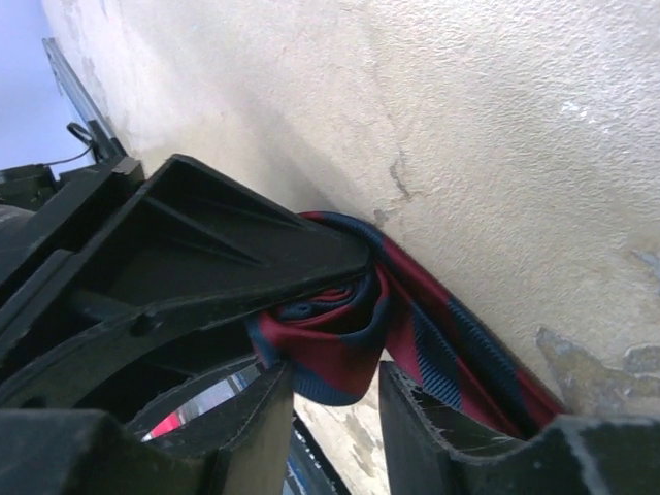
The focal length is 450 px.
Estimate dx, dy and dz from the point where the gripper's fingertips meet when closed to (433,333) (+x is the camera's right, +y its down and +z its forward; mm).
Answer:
(34, -9, 4)

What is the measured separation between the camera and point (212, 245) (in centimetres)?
15.1

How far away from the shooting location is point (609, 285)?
0.098 metres

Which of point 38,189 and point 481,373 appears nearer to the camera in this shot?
point 481,373

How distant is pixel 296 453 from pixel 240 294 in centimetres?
28.6

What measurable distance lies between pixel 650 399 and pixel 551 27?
8.5 centimetres

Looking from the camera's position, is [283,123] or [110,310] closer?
[110,310]

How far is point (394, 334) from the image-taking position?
0.553 feet

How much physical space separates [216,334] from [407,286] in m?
0.071

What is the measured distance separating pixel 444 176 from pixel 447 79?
1.04 inches

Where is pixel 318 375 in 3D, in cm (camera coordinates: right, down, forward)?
(-0.4, 4.3, 15.1)

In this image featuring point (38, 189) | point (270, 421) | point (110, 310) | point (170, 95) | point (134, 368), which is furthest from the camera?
point (38, 189)

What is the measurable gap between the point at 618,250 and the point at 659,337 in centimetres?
2.1

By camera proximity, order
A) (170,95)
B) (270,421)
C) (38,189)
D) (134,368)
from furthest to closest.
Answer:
(38,189)
(170,95)
(134,368)
(270,421)

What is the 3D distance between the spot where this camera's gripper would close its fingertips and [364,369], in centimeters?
1.6

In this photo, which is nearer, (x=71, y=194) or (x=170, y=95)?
(x=71, y=194)

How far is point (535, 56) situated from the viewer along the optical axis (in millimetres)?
93

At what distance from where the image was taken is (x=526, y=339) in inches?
4.89

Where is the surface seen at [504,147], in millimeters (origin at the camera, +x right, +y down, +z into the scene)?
(42, -24, 107)

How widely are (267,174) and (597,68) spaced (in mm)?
163

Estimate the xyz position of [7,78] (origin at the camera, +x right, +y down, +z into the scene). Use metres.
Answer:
(-0.491, -0.257, 0.688)

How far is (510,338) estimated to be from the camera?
12.9 cm

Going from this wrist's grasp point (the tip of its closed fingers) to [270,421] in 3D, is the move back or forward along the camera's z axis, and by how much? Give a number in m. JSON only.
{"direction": "back", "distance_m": 0.053}

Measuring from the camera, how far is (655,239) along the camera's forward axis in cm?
8.6

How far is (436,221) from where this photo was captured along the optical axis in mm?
136

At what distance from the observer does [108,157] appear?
55.4cm

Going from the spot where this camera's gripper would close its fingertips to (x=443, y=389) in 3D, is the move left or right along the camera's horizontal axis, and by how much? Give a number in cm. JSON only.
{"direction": "right", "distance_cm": 3.8}
